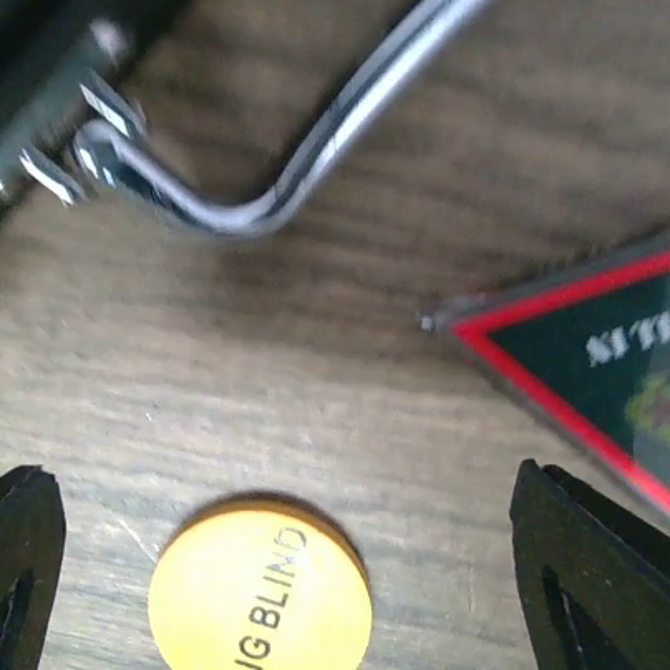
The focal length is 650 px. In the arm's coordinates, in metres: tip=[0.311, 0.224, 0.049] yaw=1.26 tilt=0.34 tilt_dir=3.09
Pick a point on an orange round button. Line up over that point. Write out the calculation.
Orange round button: at (257, 587)
Going straight down, the gripper lands at: (302, 420)
Gap right in the image ≈ -0.008 m
Gap up in the image ≈ -0.036 m
Image right, in the arm's axes = (cos(yaw), sin(yaw)) = (cos(1.26), sin(1.26)) = (0.306, 0.952)
Image up, in the arm's axes = (-sin(yaw), cos(yaw)) = (-0.952, 0.306)
Move = gap right · image right + gap up · image up = -0.008 · (0.306, 0.952) + (-0.036) · (-0.952, 0.306) = (0.032, -0.019) m
Target = tip + move = (0.311, 0.224) + (0.032, -0.019) = (0.343, 0.205) m
Length of the move = √(0.032² + (-0.019)²) = 0.037 m
Lined up before the move (within 0.02 m)? 0.037 ≥ 0.02, so no
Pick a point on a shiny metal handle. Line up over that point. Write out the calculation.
Shiny metal handle: at (115, 156)
Going straight down, the gripper lands at: (302, 420)
Gap right in the image ≈ -0.028 m
Gap up in the image ≈ 0.052 m
Image right, in the arm's axes = (cos(yaw), sin(yaw)) = (cos(1.26), sin(1.26)) = (0.306, 0.952)
Image up, in the arm's axes = (-sin(yaw), cos(yaw)) = (-0.952, 0.306)
Move = gap right · image right + gap up · image up = -0.028 · (0.306, 0.952) + 0.052 · (-0.952, 0.306) = (-0.058, -0.011) m
Target = tip + move = (0.311, 0.224) + (-0.058, -0.011) = (0.253, 0.213) m
Length of the move = √((-0.058)² + (-0.011)²) = 0.059 m
Lined up before the move (within 0.02 m)? 0.059 ≥ 0.02, so no
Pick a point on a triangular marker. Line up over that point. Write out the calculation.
Triangular marker: at (634, 347)
Going straight down, the gripper lands at: (302, 420)
Gap right in the image ≈ 0.060 m
Gap up in the image ≈ 0.018 m
Image right, in the arm's axes = (cos(yaw), sin(yaw)) = (cos(1.26), sin(1.26)) = (0.306, 0.952)
Image up, in the arm's axes = (-sin(yaw), cos(yaw)) = (-0.952, 0.306)
Move = gap right · image right + gap up · image up = 0.060 · (0.306, 0.952) + 0.018 · (-0.952, 0.306) = (0.001, 0.063) m
Target = tip + move = (0.311, 0.224) + (0.001, 0.063) = (0.312, 0.287) m
Length of the move = √(0.001² + 0.063²) = 0.063 m
Lined up before the move (within 0.02 m)? 0.063 ≥ 0.02, so no
